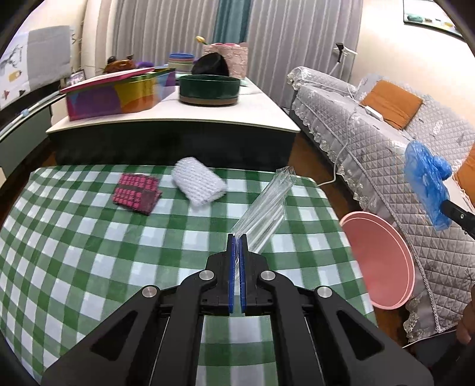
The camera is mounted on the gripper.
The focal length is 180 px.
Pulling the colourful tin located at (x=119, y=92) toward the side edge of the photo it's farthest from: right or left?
right
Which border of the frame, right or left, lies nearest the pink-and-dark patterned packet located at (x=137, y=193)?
left
